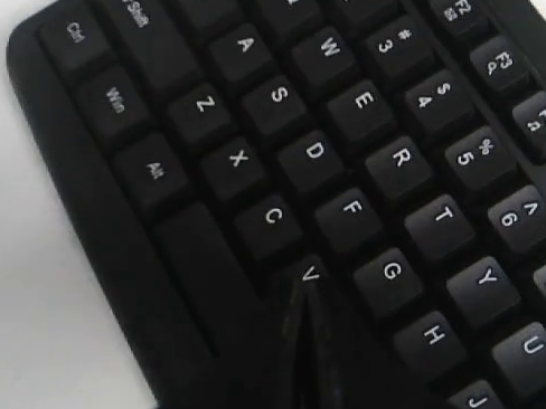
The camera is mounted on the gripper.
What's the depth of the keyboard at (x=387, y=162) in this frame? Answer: Approximately 14.4 cm.
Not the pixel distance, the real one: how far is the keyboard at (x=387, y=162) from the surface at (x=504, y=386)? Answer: Approximately 6.1 cm.
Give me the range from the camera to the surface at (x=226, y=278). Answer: Approximately 14.5 cm.
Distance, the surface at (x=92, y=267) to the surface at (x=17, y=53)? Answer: Approximately 6.8 cm.
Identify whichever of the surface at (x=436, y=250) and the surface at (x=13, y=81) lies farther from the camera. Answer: The surface at (x=13, y=81).
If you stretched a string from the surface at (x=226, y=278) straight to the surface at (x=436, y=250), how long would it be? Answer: Approximately 5.5 cm.
